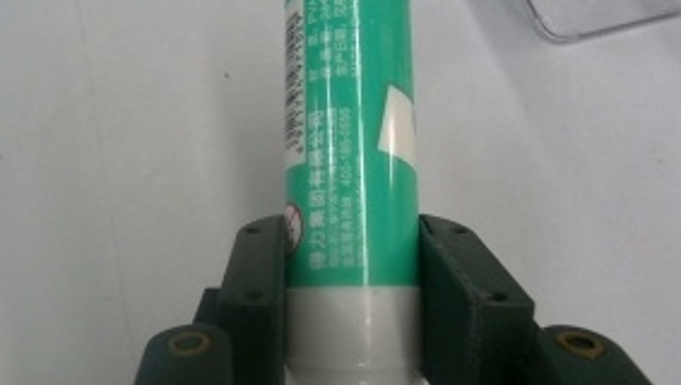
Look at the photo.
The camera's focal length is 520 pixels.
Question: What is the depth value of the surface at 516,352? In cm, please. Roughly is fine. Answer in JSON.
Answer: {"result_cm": 7}

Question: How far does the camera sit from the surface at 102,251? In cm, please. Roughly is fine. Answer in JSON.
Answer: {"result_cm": 16}

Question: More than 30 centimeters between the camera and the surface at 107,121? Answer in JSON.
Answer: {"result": false}

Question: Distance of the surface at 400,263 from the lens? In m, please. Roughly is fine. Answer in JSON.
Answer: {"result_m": 0.08}

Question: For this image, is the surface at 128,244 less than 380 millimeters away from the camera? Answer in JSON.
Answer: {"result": true}

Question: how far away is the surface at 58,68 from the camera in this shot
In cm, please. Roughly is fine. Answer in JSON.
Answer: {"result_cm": 19}

